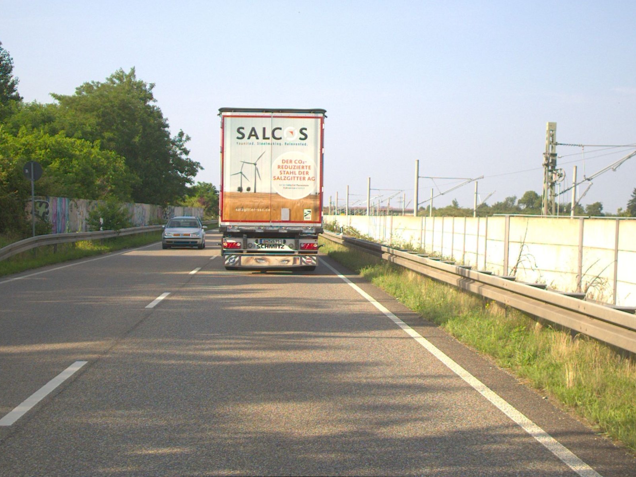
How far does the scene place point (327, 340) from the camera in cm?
1635

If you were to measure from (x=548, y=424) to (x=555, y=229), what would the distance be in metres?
43.1

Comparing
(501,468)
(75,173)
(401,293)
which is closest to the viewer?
(501,468)

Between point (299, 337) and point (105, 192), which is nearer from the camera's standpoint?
point (299, 337)

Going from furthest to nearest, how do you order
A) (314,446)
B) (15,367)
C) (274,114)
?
(274,114), (15,367), (314,446)

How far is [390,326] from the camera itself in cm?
1848

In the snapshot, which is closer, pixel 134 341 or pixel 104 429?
pixel 104 429

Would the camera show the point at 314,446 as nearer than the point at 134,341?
Yes

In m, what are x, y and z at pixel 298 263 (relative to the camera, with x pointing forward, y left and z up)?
(32.42, 0.47, -0.58)

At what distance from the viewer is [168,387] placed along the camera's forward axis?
39.0 feet

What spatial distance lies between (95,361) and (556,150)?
4504 cm

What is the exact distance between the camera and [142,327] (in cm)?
1782

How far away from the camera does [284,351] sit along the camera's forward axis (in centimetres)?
1491

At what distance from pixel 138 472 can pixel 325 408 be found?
2.81 meters

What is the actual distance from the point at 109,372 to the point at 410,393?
9.74ft

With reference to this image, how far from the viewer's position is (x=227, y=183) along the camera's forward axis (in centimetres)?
3226

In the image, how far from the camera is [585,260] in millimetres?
50756

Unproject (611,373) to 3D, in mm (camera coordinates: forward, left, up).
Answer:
(12274, -2633, -1200)

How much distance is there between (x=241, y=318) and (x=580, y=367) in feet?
26.2

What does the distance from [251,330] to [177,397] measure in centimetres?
624

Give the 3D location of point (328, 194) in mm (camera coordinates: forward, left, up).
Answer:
(32369, -257, 1035)

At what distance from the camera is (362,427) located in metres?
9.80

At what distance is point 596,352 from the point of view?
13056 millimetres
